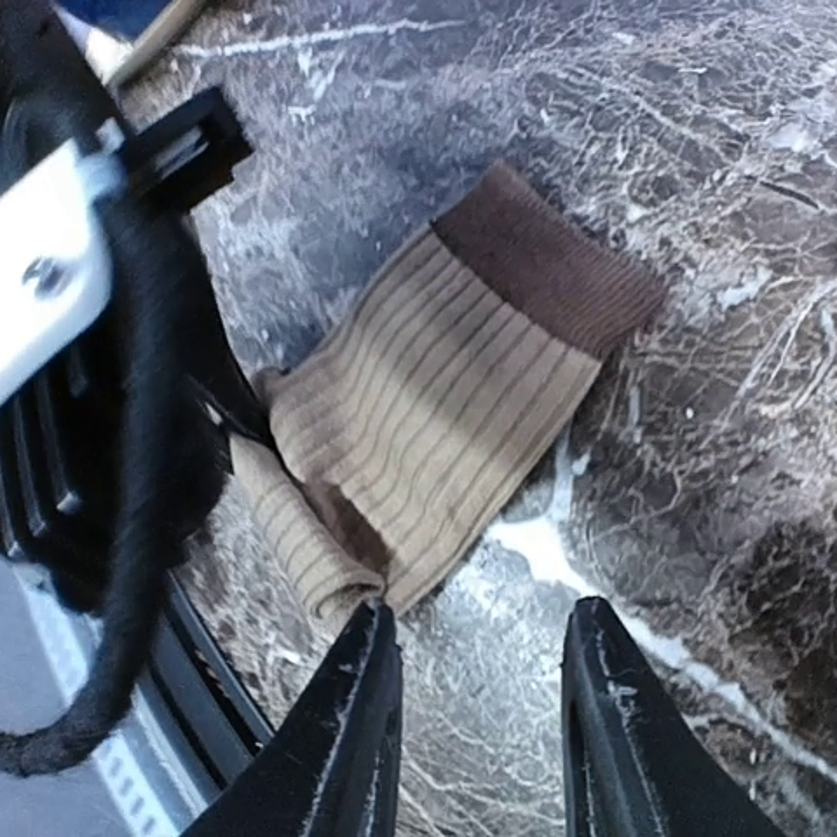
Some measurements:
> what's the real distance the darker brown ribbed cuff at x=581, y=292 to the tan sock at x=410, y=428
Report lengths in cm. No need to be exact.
About 6 cm apart.
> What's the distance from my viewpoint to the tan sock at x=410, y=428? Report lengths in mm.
Depth: 162 mm.
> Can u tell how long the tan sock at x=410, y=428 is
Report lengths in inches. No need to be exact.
I'd say 5 in.
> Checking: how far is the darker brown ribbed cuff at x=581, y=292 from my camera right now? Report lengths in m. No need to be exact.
Roughly 0.16 m from the viewpoint.
